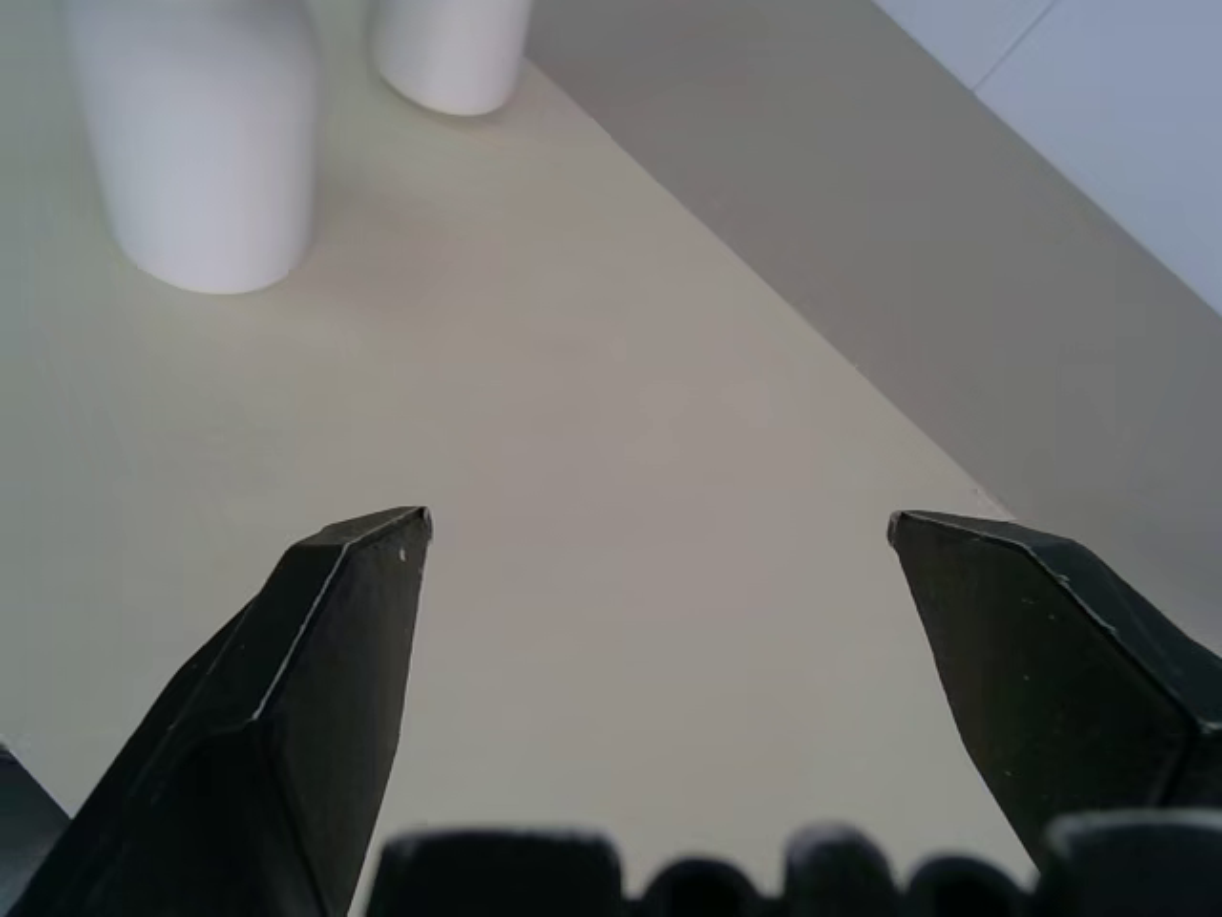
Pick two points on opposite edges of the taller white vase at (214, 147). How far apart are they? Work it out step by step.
Physical span: about 7.7 cm
Opposite edges: (92, 147), (316, 147)
Span in pixels = 316 - 92 = 224 px
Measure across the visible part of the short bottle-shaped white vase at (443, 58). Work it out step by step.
Physical span: about 8.1 cm
Opposite edges: (373, 58), (522, 58)
Span in pixels = 522 - 373 = 149 px
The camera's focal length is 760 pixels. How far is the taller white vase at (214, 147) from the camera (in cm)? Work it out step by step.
Distance = focal length * physical span / span in pixels = 760 * 7.7 / 224 = 26.1 cm
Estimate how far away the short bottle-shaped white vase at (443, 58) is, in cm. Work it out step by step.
Distance = focal length * physical span / span in pixels = 760 * 8.1 / 149 = 41.3 cm
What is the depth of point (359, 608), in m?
0.077
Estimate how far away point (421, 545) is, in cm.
10.2
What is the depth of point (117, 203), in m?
0.283
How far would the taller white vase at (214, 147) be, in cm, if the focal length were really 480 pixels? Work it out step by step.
Distance = focal length * physical span / span in pixels = 480 * 7.7 / 224 = 16.5 cm
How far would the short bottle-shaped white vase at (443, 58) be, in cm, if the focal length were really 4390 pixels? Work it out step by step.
Distance = focal length * physical span / span in pixels = 4390 * 8.1 / 149 = 238.7 cm
